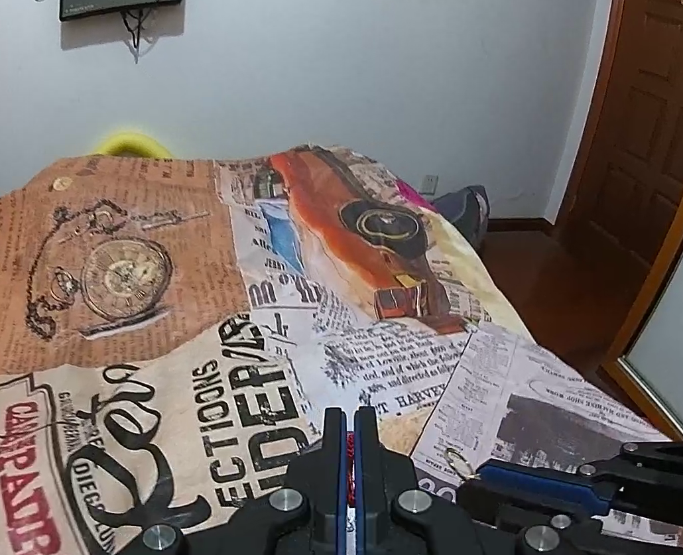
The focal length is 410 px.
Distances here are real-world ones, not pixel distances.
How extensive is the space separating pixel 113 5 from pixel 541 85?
1.784 m

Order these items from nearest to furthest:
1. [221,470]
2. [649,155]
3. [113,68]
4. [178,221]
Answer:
[221,470] → [178,221] → [113,68] → [649,155]

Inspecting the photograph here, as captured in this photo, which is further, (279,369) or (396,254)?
(396,254)

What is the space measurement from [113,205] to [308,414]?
0.462 metres

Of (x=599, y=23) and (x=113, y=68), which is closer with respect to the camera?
(x=113, y=68)

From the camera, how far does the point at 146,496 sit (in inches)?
7.90

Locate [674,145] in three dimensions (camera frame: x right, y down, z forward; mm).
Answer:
(1430, -623, 1261)

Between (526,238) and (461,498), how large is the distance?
2146 millimetres

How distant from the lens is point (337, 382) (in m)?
0.300

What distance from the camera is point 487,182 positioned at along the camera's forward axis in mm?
1867

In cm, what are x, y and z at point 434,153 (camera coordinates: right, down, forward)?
(39.6, -54.1, 167.4)

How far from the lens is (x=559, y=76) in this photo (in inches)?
63.92

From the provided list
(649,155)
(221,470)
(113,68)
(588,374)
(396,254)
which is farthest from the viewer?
(649,155)

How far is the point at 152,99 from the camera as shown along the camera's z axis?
115.3cm

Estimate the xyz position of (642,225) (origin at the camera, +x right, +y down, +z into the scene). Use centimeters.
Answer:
(138.0, -27.7, 149.6)

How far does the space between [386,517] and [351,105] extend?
152.5cm

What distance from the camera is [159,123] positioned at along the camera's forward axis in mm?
1209

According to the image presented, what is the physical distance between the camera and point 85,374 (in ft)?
1.204

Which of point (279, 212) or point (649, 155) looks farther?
point (649, 155)

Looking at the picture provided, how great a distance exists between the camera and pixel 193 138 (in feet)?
4.228

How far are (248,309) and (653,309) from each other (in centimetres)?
118.4

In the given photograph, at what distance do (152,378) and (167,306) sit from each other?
0.522 ft

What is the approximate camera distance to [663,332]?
0.945m
